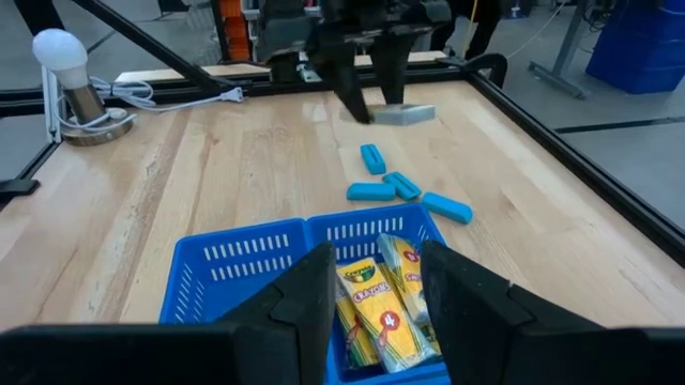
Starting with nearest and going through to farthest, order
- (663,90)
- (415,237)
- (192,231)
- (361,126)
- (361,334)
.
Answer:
1. (361,334)
2. (415,237)
3. (192,231)
4. (361,126)
5. (663,90)

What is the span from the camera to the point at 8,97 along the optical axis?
0.641m

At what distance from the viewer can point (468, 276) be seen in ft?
0.254

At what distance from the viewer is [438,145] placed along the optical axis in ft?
1.727

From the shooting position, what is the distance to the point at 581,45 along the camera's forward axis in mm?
3341

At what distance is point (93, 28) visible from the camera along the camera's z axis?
11.748ft

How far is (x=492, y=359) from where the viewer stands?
6.4cm

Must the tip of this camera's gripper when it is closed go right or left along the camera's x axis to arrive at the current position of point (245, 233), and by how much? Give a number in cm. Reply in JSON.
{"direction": "left", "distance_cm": 9.9}

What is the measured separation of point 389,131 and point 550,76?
118.58 inches

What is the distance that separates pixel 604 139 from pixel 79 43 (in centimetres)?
264.0

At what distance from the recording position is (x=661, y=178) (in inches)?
72.21

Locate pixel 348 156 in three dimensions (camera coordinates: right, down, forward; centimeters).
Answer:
(0.8, -5.5, 50.6)

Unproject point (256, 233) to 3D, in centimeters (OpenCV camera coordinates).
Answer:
(-7.9, 3.6, 31.5)

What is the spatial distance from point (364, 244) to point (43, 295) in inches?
12.16

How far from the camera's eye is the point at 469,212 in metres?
0.389

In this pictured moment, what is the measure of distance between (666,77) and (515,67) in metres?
1.081

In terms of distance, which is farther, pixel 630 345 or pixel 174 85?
pixel 174 85

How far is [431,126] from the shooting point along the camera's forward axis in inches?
22.64

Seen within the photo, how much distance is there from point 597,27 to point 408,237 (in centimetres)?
396.2

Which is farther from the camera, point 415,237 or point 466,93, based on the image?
point 466,93

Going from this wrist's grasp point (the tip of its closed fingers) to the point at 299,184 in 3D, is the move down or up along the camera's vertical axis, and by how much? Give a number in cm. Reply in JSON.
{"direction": "up", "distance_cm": 3.2}

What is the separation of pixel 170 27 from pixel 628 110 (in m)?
4.157

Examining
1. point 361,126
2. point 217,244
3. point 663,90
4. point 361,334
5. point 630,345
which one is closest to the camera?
point 630,345

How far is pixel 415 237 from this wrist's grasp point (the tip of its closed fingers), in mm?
236

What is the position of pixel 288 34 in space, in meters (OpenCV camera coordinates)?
(-0.044, -0.130, 0.279)

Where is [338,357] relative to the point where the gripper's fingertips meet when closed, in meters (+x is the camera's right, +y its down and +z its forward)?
(-0.014, 0.108, 0.157)

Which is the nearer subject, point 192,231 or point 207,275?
point 207,275
